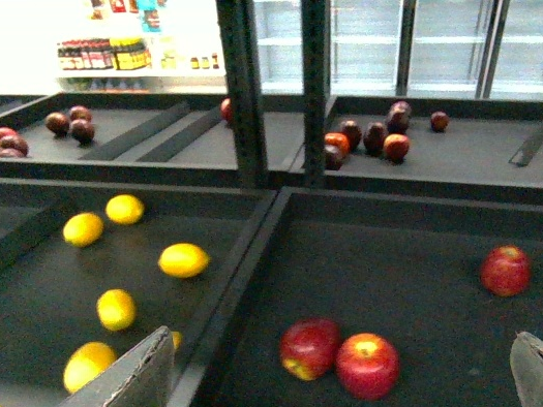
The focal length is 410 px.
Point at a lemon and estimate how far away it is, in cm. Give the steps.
Position in the image: (182, 260)
Edges: (158, 260), (209, 260)
Size in the image = 209 - 158 = 51 px
Actual size ≈ 9.3 cm
Distance = focal length · actual size / size in the image = 410 · 9.3 / 51 = 74.8 cm
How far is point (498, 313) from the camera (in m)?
0.690
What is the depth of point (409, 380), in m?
0.581
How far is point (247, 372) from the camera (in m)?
0.596
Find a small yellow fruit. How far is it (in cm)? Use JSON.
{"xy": [84, 227], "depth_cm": 89.9}
